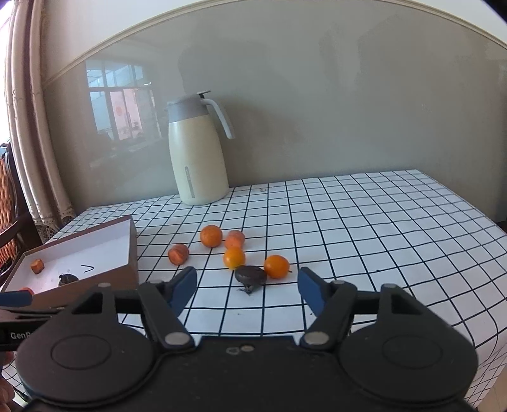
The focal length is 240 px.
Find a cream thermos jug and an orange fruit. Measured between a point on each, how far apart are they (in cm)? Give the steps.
Cream thermos jug: pixel (194, 143), depth ≈ 51.3 cm
Orange fruit: pixel (210, 235), depth ≈ 38.8 cm
Offset in the image plane ≈ 20.5 cm
Depth offset = 51.3 - 38.8 = 12.5 cm
Total distance = sqrt(offset in the image plane^2 + depth offset^2) = sqrt(20.5^2 + 12.5^2) = 24.0 cm
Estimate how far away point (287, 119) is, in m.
0.579
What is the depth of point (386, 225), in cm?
36.4
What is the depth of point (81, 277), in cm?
35.4
